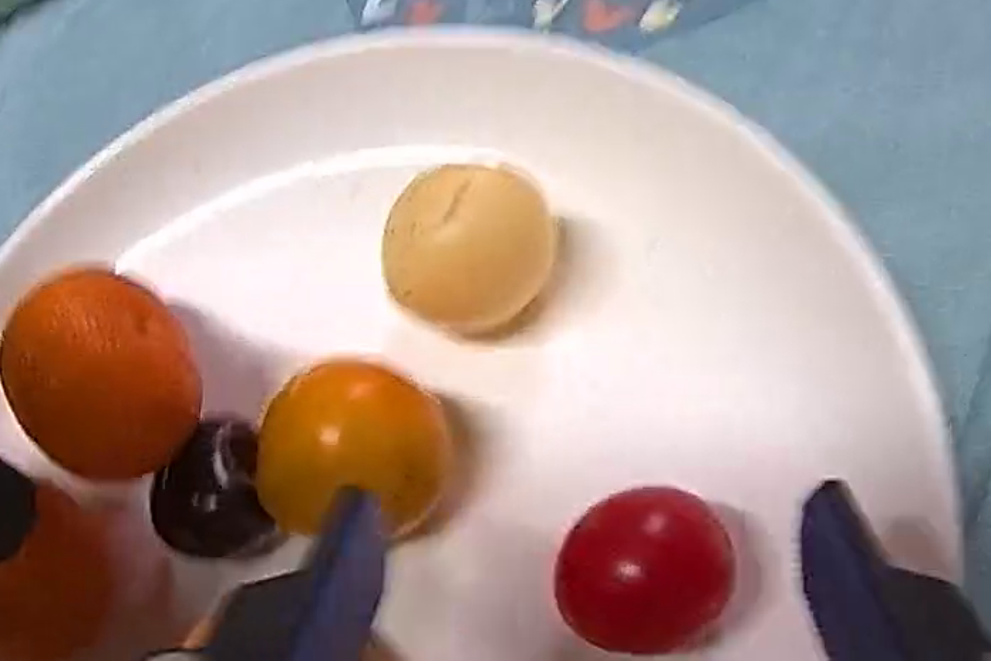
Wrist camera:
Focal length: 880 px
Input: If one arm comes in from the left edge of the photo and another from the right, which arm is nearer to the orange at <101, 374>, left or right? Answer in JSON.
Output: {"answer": "left"}
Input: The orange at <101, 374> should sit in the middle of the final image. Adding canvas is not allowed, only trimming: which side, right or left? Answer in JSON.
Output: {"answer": "right"}
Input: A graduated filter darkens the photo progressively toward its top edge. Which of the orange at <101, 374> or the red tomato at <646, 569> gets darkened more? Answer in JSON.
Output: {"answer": "the orange"}
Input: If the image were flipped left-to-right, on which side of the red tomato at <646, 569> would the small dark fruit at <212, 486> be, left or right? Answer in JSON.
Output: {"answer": "right"}
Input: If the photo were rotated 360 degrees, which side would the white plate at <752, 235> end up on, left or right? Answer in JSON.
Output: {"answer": "right"}
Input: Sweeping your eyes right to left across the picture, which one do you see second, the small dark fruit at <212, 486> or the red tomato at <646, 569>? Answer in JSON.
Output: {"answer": "the small dark fruit"}
